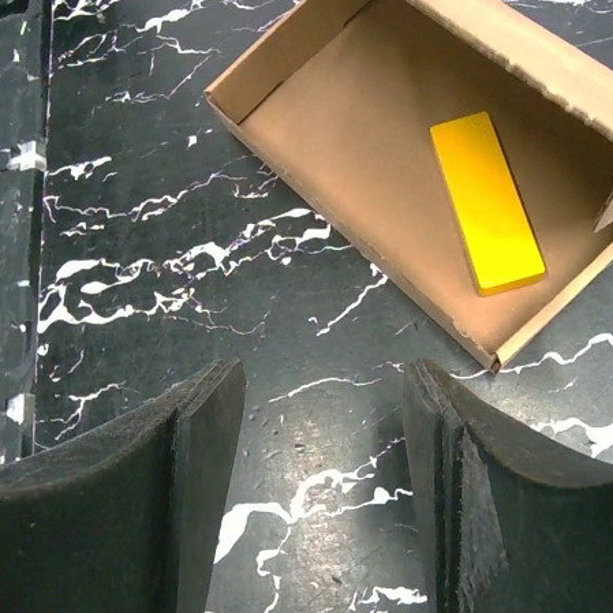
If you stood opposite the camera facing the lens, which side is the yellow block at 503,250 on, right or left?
left
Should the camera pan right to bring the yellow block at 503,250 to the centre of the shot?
yes
